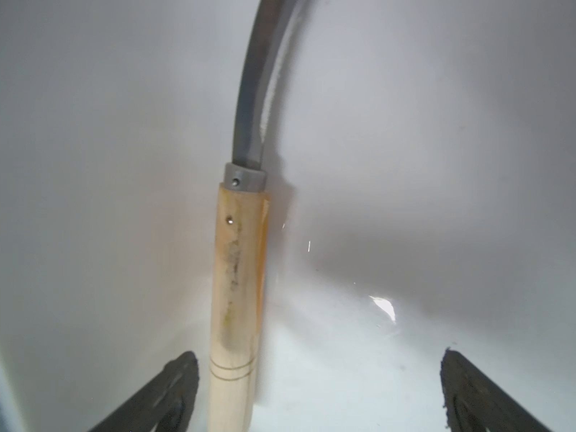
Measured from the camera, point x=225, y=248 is 10 centimetres away.
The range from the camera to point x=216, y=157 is 11 centimetres.
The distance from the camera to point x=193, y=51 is 10 centimetres.
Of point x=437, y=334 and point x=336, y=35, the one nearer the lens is point x=336, y=35.
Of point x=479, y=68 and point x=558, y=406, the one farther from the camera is point x=558, y=406.
